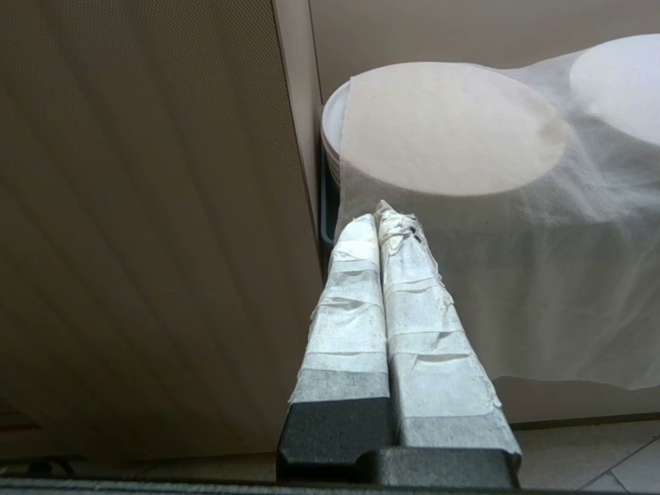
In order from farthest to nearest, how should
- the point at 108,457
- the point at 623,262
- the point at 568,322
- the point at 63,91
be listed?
the point at 108,457 > the point at 568,322 > the point at 623,262 > the point at 63,91

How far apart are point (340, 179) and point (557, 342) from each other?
0.951 feet

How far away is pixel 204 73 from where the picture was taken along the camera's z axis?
0.802 ft

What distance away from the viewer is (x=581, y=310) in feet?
1.379

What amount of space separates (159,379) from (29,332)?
0.456 feet

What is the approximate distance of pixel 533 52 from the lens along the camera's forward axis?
61.3cm

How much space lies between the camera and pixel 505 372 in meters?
0.493

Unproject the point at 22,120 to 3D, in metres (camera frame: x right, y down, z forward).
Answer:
(-0.185, -0.076, 0.267)

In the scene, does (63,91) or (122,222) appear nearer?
(63,91)

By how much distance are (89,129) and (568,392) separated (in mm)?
594

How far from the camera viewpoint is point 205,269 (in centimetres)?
36.3

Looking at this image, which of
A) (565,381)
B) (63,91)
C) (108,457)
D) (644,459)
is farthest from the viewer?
(108,457)

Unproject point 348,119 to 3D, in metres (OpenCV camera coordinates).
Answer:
(0.019, -0.121, 0.419)

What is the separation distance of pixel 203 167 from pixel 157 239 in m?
0.083

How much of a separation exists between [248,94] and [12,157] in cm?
16.4

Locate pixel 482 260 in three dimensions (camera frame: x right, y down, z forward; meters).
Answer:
(0.132, 0.011, 0.376)

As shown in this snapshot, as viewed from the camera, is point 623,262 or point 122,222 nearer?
point 122,222

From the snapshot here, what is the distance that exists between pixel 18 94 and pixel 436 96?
35.7cm

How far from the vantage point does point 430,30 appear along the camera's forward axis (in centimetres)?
58.1

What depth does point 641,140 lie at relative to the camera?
1.257ft

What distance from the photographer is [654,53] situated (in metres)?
0.471

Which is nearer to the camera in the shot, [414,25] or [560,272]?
[560,272]

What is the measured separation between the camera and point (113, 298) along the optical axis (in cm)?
39.4
